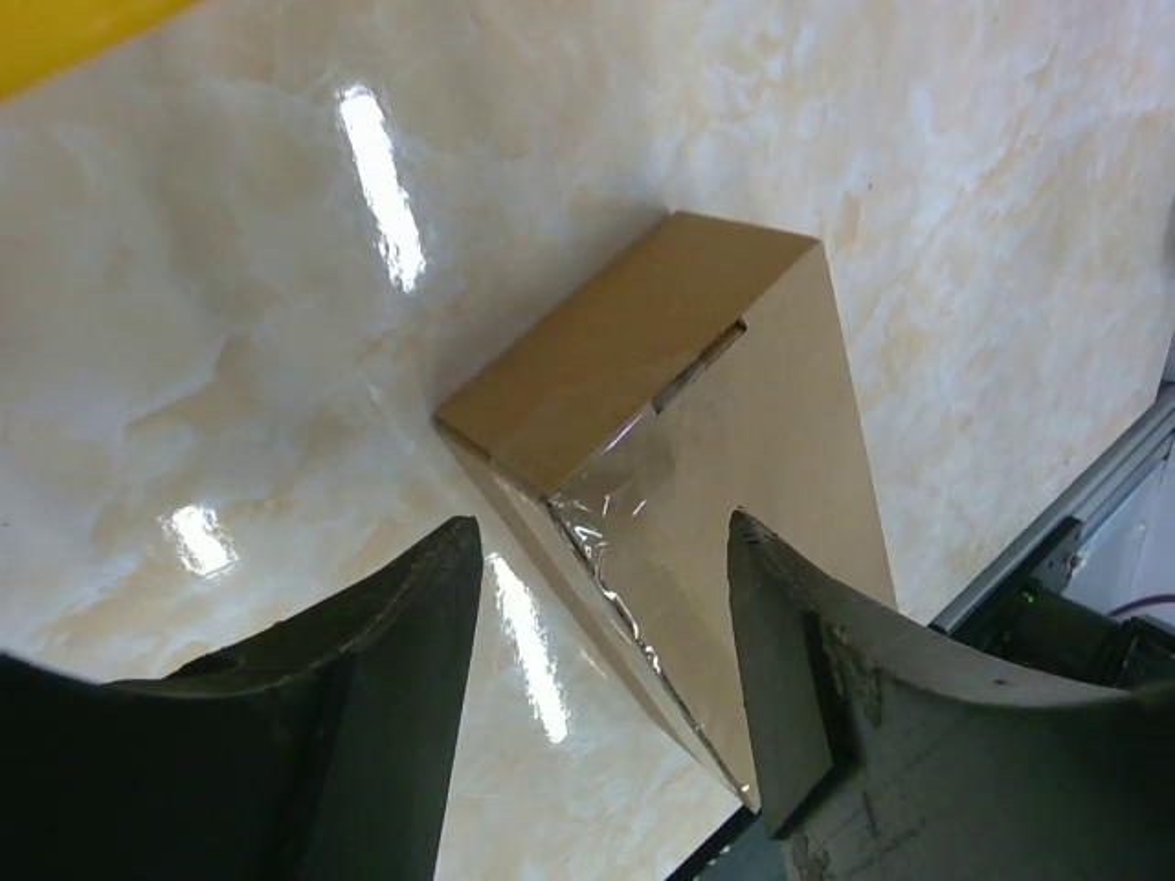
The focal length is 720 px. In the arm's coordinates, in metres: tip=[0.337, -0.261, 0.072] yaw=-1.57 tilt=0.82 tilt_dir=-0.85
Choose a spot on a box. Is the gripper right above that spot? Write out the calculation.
Box: at (680, 395)
Going straight down, the gripper lands at: (586, 525)
Gap right in the picture ≈ 0.025 m
Gap up in the picture ≈ 0.024 m
Picture right, in the arm's axes = (cos(yaw), sin(yaw)) = (cos(-1.57), sin(-1.57)) = (0.001, -1.000)
Picture up, in the arm's axes = (-sin(yaw), cos(yaw)) = (1.000, 0.001)
Move = gap right * picture right + gap up * picture up = 0.025 * (0.001, -1.000) + 0.024 * (1.000, 0.001) = (0.024, -0.025) m
Goal = tip + move = (0.337, -0.261) + (0.024, -0.025) = (0.361, -0.286) m
Length of the move = sqrt(0.024^2 + (-0.025)^2) = 0.035 m
Lined up (within 0.02 m)? 0.035 >= 0.02, so no
